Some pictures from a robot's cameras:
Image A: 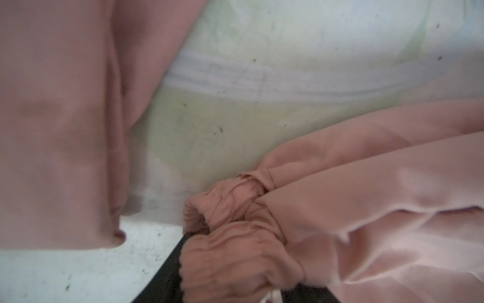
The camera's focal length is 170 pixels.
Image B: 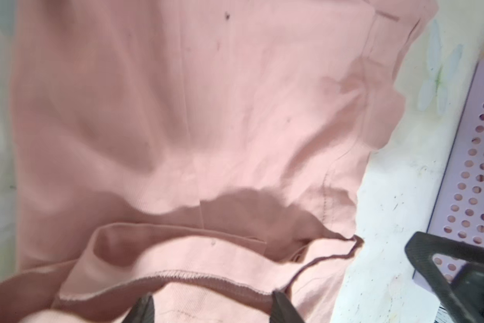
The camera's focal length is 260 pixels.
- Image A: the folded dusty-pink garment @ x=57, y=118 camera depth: 0.053 m
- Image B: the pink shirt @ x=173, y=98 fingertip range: 0.078 m
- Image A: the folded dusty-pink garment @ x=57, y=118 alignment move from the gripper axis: 0.056 m to the left / 0.071 m up
